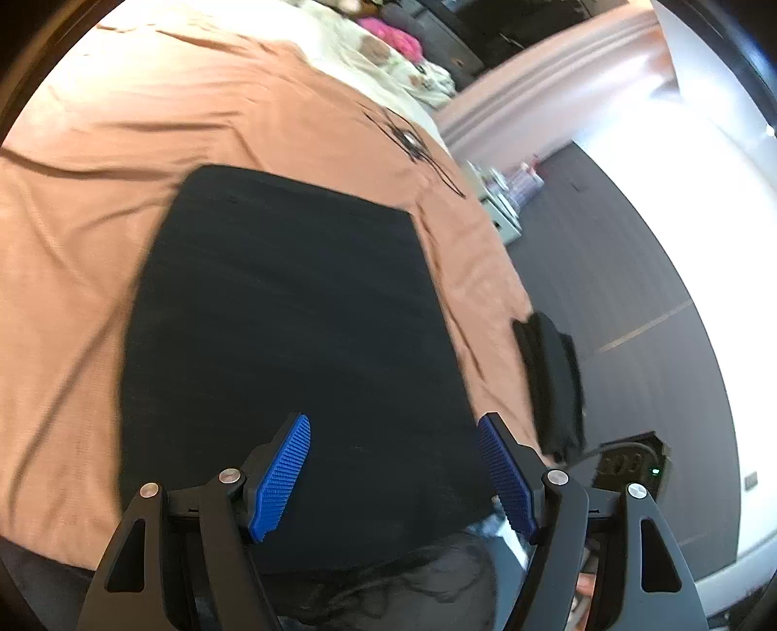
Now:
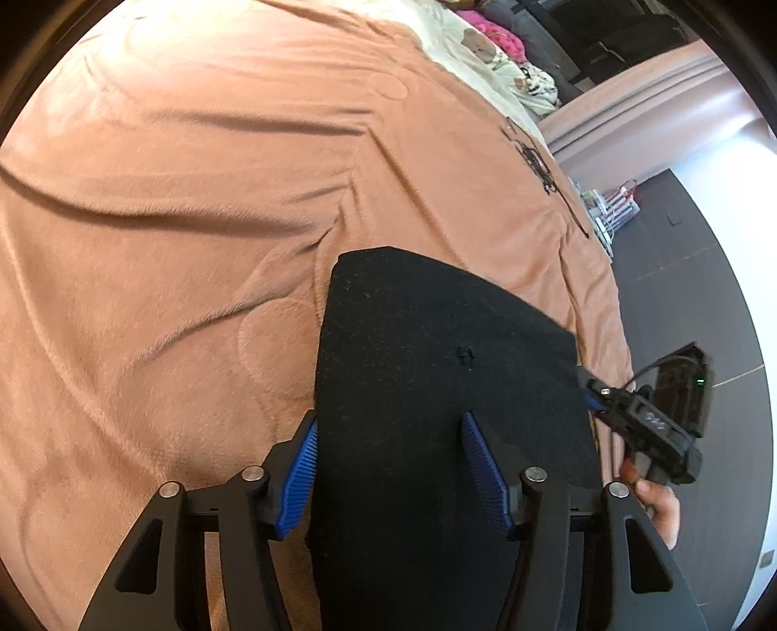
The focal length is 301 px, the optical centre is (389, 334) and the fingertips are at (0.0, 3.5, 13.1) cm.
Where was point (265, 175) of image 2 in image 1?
[156, 153]
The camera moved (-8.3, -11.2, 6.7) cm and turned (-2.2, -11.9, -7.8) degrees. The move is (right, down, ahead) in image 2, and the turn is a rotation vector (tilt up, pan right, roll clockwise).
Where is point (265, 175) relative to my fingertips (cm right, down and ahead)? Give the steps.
In image 1: (156, 153)
Lens distortion: too large to triangulate
Depth ≈ 13.5 cm
Right of the camera ≈ -6.7 cm
Down from the camera ≈ -8.5 cm
Offset = (right, down, depth) − fingertips = (-6.7, -8.5, 13.5) − (0.0, 3.5, 13.1) = (-6.7, -12.0, 0.4) cm
Between the fingers? no
